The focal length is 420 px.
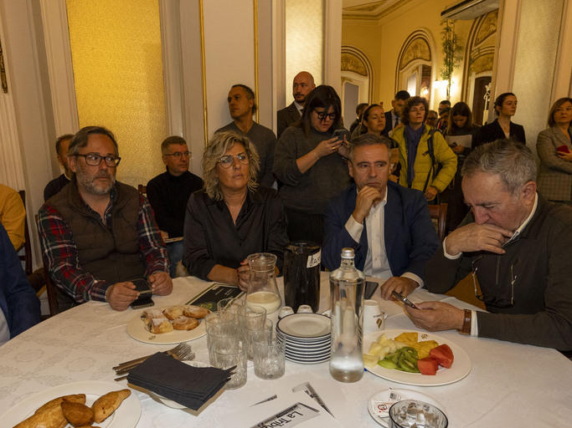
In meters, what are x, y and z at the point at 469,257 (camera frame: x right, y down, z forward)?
(0.80, 0.20, 1.92)

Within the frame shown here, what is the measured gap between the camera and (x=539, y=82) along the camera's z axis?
6.39 metres

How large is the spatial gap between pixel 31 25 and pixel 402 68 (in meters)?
11.4

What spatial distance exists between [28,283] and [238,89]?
267 cm

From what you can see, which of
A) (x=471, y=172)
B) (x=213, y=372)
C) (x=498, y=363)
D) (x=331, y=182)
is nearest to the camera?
(x=213, y=372)

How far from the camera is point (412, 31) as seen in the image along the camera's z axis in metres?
12.3

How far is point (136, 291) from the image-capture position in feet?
5.64

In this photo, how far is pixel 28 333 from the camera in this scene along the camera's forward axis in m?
1.46

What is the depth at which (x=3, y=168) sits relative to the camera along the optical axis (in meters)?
3.75

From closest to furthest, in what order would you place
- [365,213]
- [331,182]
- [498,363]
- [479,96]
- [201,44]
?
[498,363]
[365,213]
[331,182]
[201,44]
[479,96]

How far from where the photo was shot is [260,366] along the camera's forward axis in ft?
3.95

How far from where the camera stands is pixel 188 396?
39.6 inches

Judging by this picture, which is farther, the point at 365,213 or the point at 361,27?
the point at 361,27

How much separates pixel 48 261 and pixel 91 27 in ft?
9.99

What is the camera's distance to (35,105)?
3957 mm

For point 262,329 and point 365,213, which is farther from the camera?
point 365,213

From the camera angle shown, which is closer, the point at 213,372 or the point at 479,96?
the point at 213,372

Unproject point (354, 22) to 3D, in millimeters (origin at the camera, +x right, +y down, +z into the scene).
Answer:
(2182, -6293, 14480)

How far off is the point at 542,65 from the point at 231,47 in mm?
4667

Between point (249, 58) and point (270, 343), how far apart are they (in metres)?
3.66

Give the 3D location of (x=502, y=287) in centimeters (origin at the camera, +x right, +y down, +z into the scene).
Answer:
(89, 31, 182)

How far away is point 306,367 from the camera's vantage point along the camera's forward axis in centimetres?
126

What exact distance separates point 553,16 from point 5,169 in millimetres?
7115
